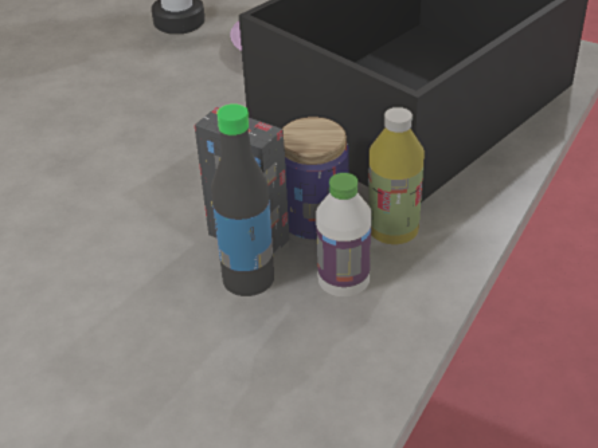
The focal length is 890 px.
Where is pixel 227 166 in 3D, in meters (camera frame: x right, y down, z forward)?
(-0.073, -0.059, 0.922)

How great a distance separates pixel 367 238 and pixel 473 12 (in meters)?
0.580

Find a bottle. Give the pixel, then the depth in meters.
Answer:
(395, 180), 1.016 meters

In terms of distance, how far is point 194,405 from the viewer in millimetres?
912

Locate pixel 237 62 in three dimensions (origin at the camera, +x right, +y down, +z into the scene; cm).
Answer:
(-9.7, -25.6, 141.6)

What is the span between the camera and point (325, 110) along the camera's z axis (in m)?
1.149

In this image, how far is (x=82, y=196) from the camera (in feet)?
3.846

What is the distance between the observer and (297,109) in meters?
1.190

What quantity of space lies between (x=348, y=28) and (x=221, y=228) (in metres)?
0.511

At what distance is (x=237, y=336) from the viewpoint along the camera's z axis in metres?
0.980

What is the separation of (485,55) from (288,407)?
1.633ft

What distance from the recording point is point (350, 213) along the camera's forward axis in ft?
3.118

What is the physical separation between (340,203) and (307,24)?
42.0 centimetres

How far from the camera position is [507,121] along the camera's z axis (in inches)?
48.15

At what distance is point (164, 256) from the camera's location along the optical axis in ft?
3.544

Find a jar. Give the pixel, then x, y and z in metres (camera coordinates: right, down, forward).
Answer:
(311, 169), at (0.014, -0.062, 1.017)
